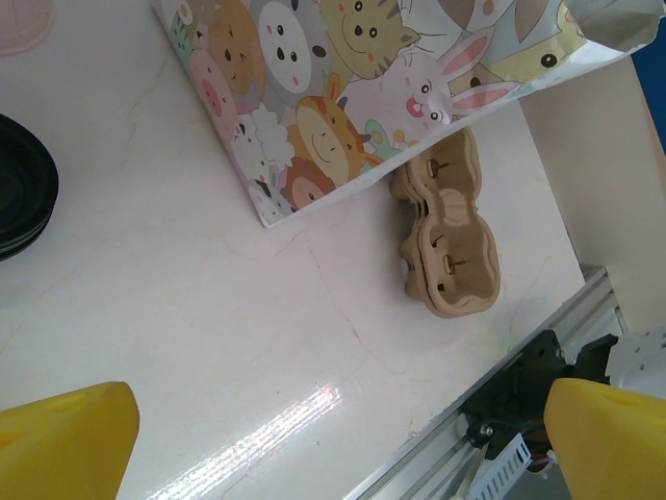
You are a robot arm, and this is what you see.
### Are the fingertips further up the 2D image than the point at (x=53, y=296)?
no

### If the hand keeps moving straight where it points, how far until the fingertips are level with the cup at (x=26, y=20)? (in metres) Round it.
0.25 meters

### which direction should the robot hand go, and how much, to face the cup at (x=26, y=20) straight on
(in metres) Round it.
left: 0.21 meters; up: 0.09 meters

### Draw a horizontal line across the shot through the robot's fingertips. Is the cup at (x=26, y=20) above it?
yes

